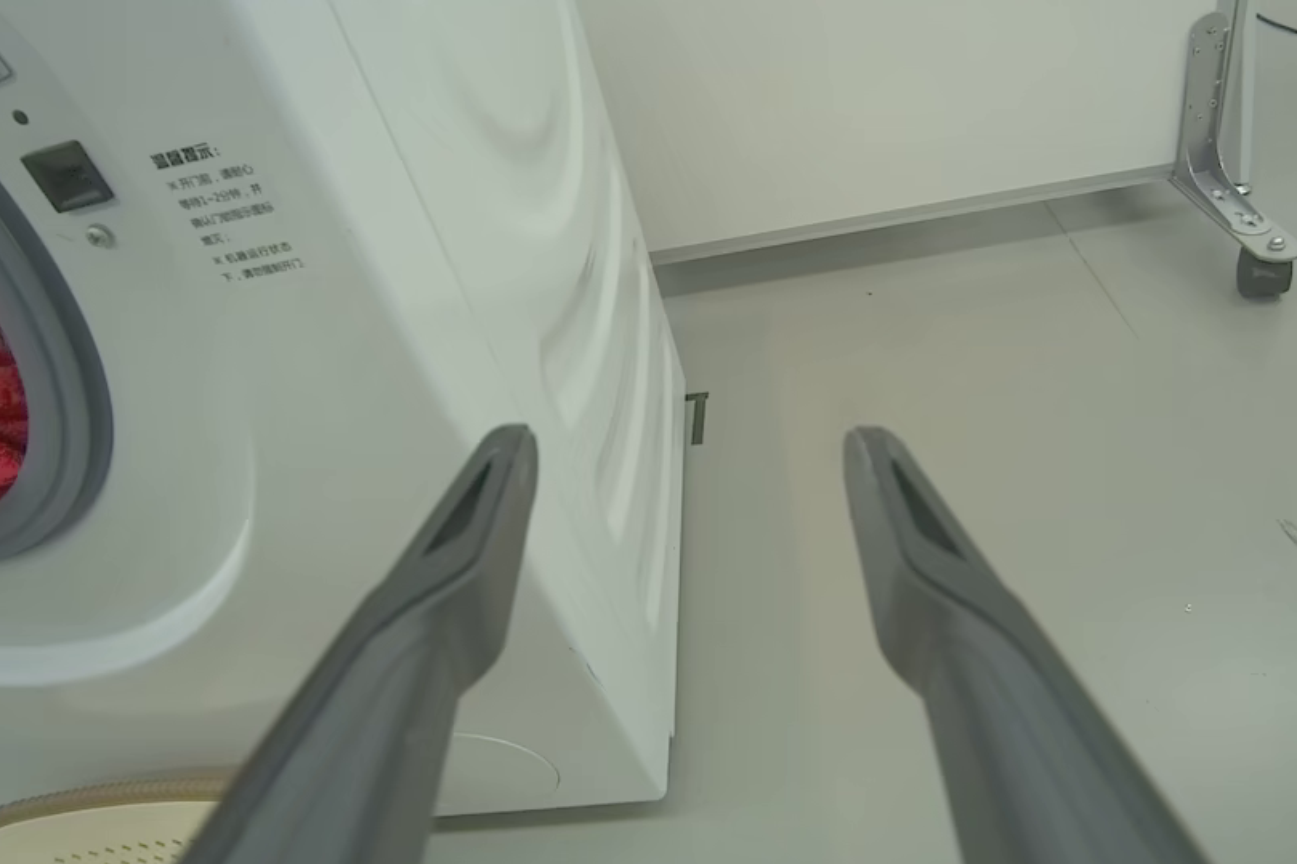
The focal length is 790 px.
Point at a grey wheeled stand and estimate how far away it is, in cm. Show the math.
Location: (1268, 255)
Opposite edges: (1186, 57), (1265, 297)
Apparent span = sqrt((1265 - 1186)^2 + (297 - 57)^2) = 253 px
Real span ≈ 24.3 cm
Distance = focal length * real span / apparent span = 790 * 24.3 / 253 = 75.9 cm
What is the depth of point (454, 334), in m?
0.291
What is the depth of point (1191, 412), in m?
0.647
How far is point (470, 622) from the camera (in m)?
0.081
